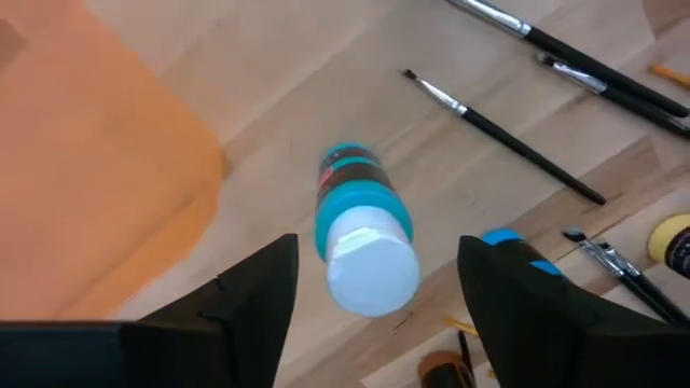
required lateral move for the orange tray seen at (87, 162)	left
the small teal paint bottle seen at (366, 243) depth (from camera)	0.094 meters
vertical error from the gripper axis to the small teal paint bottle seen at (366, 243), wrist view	up by 0.011 meters
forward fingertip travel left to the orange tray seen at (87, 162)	0.077 meters
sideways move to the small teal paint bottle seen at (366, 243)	left by 0.005 meters
